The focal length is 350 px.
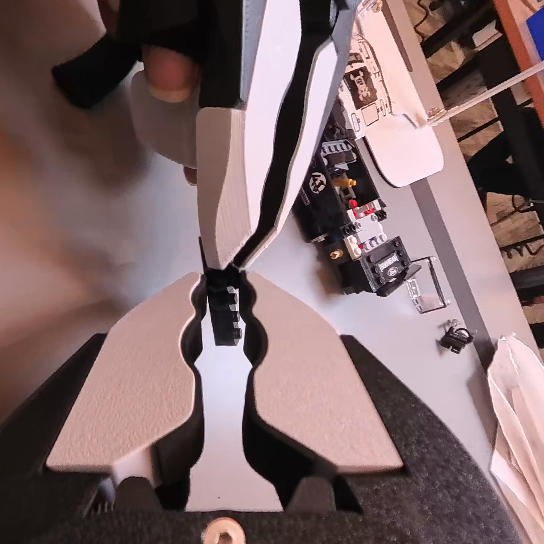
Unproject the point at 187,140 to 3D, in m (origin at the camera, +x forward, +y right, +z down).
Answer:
(0.121, -0.031, -0.045)

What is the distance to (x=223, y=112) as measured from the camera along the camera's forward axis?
0.333ft

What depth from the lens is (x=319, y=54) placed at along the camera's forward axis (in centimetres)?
13.5

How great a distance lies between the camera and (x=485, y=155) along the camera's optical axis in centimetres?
202.0

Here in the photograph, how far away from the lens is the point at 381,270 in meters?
0.253

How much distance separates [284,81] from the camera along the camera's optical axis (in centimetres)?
11.7

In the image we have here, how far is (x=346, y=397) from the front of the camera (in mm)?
78

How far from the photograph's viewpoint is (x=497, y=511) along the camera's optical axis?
0.195 feet

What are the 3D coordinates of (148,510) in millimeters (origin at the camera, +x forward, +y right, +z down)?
(51, -20, 39)

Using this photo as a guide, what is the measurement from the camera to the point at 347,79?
332 millimetres

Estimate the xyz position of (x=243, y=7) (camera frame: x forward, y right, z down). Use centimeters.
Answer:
(8.9, -0.8, -6.4)

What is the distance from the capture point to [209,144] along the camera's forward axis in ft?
0.352

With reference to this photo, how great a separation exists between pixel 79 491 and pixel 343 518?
0.143 feet
